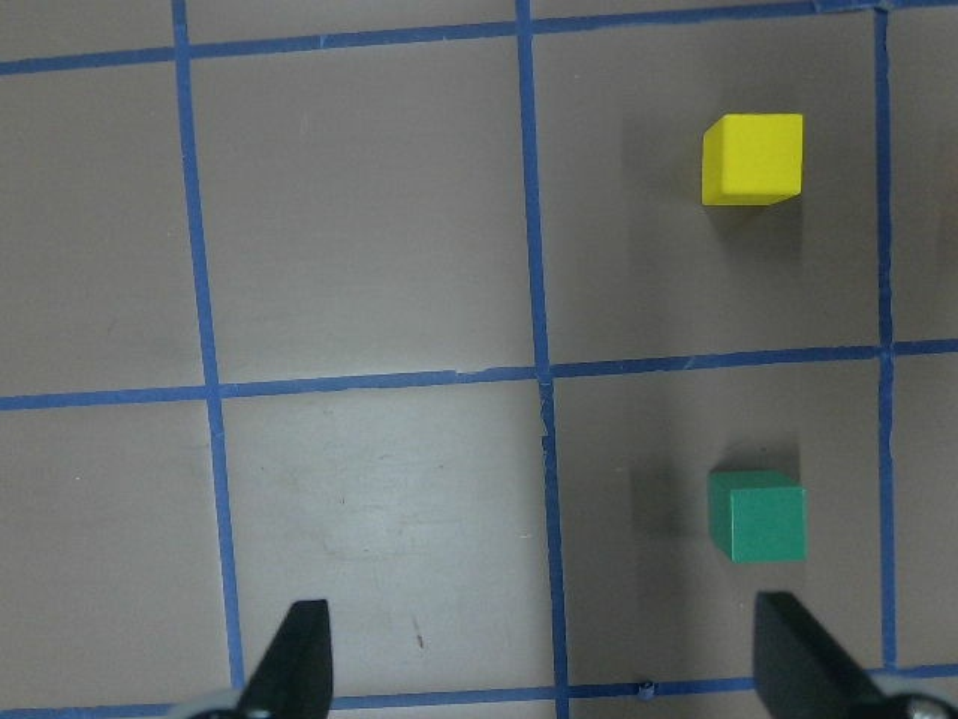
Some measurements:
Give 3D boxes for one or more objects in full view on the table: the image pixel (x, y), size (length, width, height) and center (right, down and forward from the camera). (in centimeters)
1. yellow cube: [747, 159]; [5.3, 5.2, 4.7]; [17.4, -12.7, 45.2] cm
2. green cube: [755, 516]; [5.3, 5.0, 5.9]; [18.3, 10.1, 47.2] cm

